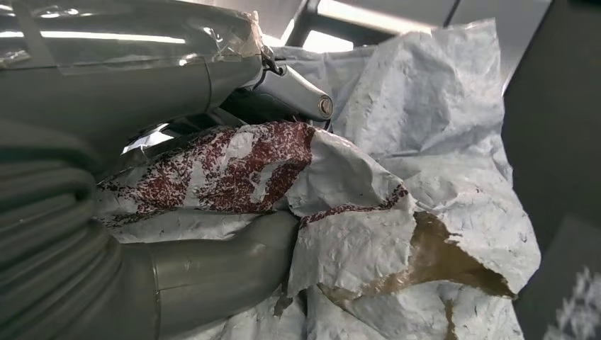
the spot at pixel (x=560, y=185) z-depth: 6.1 inches.
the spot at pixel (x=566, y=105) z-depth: 6.3 inches.
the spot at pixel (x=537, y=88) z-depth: 6.6 inches.
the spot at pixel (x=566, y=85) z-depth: 6.4 inches.
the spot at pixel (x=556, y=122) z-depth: 6.3 inches.
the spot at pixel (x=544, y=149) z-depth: 6.3 inches.
